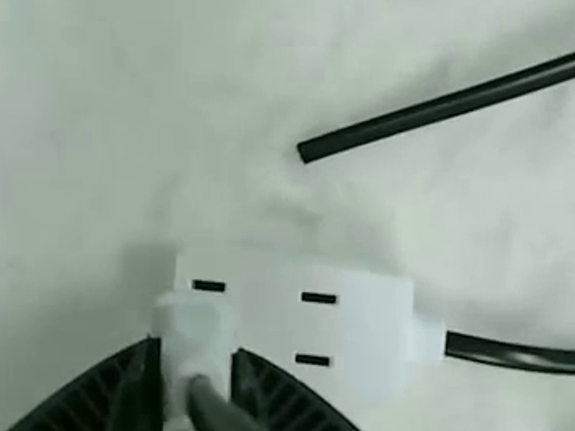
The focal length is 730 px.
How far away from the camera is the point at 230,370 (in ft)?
0.423

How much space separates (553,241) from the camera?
155 millimetres

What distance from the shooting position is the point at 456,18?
159mm

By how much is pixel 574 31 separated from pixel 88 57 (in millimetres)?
102

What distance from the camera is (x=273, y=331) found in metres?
0.146

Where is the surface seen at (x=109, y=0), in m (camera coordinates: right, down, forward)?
(-0.039, -0.046, 0.160)

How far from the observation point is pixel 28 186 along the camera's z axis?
0.515ft

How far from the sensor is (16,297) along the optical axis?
155 millimetres

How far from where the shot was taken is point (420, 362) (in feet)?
0.503

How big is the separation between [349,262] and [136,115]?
5.6 cm

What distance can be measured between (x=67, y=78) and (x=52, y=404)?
0.079 m

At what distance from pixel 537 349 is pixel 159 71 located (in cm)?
9.8

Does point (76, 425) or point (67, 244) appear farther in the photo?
point (67, 244)

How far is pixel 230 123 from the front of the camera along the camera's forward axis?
0.158 metres

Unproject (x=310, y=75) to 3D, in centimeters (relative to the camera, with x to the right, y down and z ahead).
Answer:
(0.5, -3.0, 15.8)

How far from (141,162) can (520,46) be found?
0.271ft

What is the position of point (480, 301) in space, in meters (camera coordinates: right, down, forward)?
(0.040, 0.018, 0.154)

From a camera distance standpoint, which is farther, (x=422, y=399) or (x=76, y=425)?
(x=422, y=399)

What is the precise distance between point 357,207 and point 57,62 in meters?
0.072

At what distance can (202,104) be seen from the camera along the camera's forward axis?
15.8 centimetres
